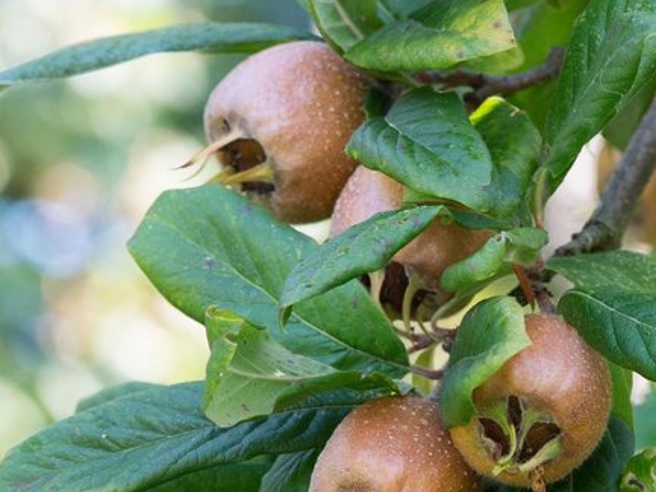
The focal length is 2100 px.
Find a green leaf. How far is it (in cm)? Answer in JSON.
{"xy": [146, 448], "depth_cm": 46.9}
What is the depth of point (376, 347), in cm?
47.5
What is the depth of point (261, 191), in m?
0.509
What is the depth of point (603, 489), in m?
0.463
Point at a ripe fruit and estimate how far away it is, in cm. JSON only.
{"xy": [391, 491], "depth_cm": 43.9}
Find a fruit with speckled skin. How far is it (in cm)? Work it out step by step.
Pixel: (538, 409)
Endpoints: (494, 477), (582, 339)
Apparent span = √((582 − 494)² + (477 − 339)²) = 164 px
Actual span ≈ 3.4 cm
Depth = focal length × actual span / apparent span = 2100 × 3.4 / 164 = 43.5 cm
